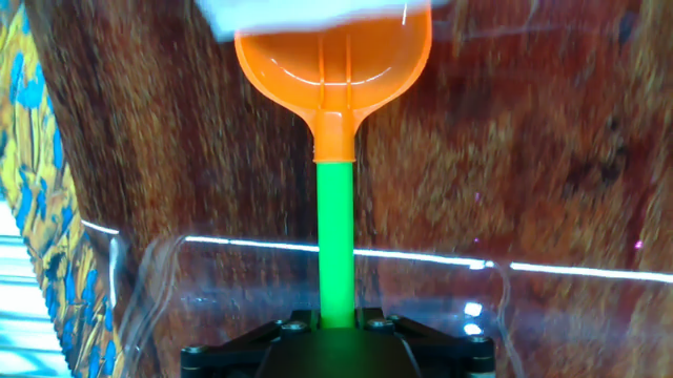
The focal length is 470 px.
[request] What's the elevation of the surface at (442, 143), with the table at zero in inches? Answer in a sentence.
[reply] It's 0.0 inches up.
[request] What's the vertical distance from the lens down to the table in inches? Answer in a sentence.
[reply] The camera is at 11.0 inches.
